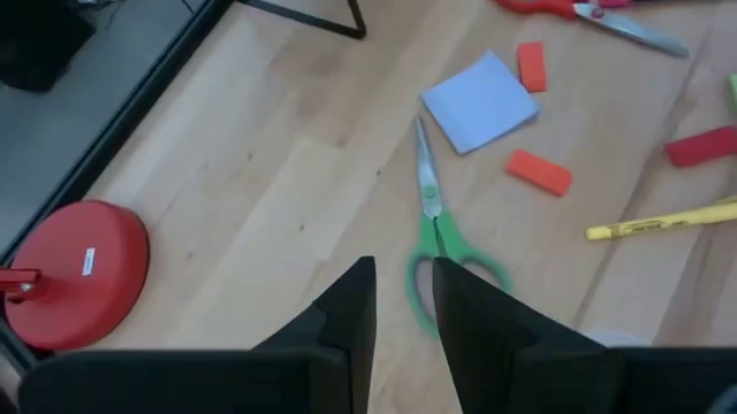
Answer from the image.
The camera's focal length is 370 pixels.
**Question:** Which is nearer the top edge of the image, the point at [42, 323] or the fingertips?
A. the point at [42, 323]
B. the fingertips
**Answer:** B

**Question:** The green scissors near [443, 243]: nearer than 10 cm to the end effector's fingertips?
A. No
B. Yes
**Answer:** A

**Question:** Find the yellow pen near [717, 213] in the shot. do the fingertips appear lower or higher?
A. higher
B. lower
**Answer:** B

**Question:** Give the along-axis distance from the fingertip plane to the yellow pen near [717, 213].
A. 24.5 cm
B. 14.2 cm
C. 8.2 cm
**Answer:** B

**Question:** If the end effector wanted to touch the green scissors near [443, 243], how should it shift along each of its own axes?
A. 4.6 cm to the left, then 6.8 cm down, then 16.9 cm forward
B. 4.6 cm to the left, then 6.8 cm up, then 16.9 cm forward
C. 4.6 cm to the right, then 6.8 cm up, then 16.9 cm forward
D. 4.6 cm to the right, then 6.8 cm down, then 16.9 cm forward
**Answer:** D

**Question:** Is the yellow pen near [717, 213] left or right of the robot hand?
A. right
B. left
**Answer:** A

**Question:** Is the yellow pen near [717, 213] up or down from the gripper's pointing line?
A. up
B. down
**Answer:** B

